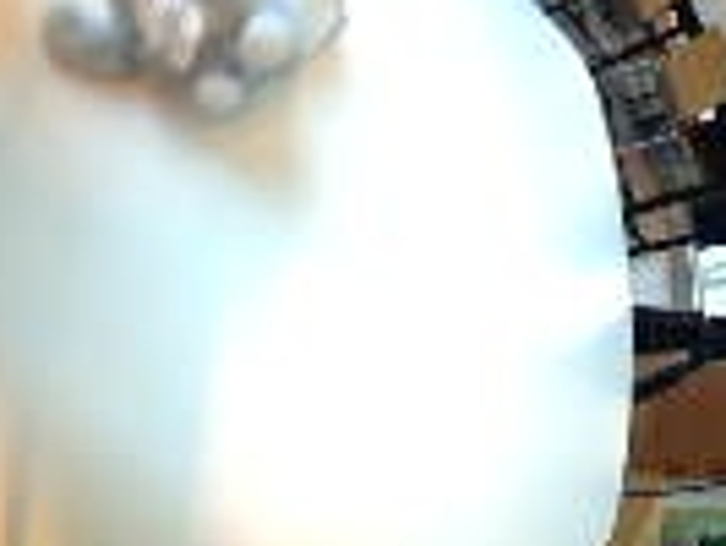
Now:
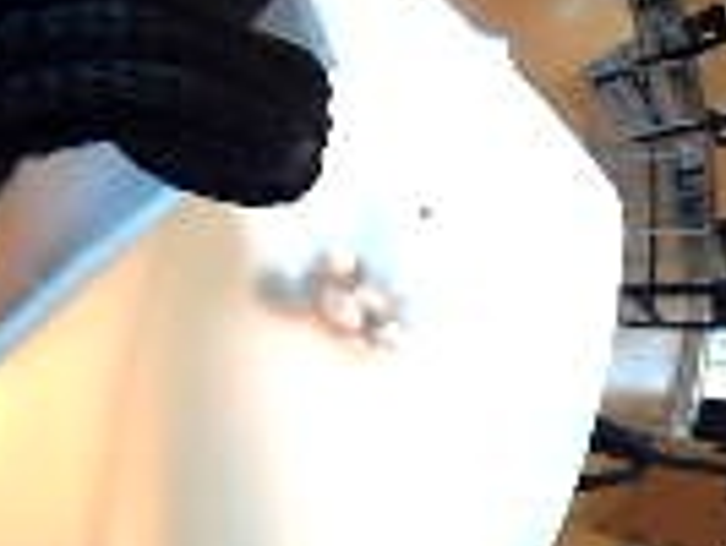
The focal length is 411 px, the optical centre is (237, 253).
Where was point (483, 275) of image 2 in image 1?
[444, 82]
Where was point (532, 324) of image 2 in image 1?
[529, 161]
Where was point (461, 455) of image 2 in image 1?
[487, 340]
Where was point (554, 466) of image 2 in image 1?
[607, 366]
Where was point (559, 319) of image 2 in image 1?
[560, 165]
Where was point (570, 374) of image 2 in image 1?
[593, 239]
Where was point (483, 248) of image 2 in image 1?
[434, 51]
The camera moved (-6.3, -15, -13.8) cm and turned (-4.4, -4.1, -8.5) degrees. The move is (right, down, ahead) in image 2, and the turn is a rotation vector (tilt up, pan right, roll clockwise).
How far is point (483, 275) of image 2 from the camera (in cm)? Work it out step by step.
In image 1: (444, 82)
Lens distortion: too large to triangulate
Depth ≈ 39.7 cm
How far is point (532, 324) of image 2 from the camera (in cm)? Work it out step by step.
In image 1: (529, 161)
Lens distortion: too large to triangulate
Depth ≈ 42.5 cm
